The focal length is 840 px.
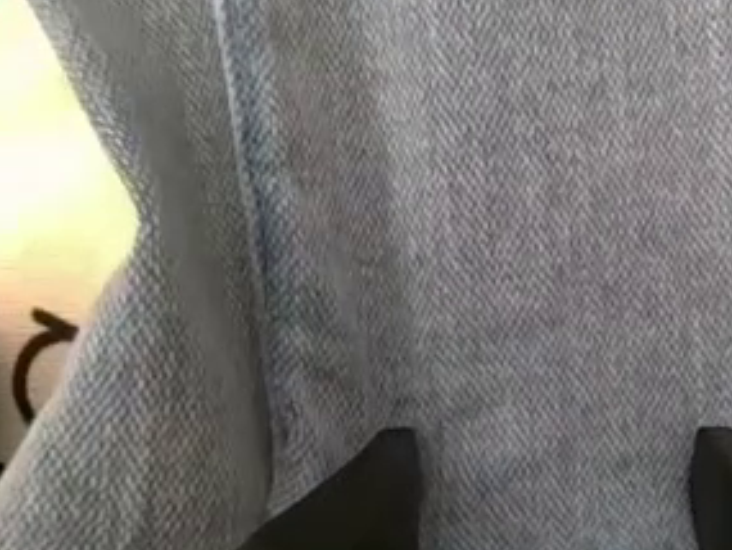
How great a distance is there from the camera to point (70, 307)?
0.346ft

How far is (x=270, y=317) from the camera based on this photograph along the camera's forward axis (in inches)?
4.21

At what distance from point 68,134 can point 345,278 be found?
0.125 ft

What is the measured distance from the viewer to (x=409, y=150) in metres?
0.114

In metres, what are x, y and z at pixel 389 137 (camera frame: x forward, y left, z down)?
(0.115, -0.003, -0.018)

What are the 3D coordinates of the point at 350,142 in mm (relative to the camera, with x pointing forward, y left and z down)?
(114, 2, -17)

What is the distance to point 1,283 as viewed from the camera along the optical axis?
107 mm

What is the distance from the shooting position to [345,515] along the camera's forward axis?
0.080 metres

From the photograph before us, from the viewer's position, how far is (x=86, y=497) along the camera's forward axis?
0.278 ft

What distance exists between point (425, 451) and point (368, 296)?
0.022 meters

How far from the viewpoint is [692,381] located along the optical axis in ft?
0.346

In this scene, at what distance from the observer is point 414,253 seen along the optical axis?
0.368 ft

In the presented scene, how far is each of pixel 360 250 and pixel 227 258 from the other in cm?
1.7

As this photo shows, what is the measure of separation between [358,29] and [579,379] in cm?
5.6

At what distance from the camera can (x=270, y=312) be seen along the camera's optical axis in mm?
107

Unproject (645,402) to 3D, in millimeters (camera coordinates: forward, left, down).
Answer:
(106, -37, 17)

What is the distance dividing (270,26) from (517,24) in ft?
0.108

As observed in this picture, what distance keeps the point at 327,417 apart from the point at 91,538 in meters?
0.033
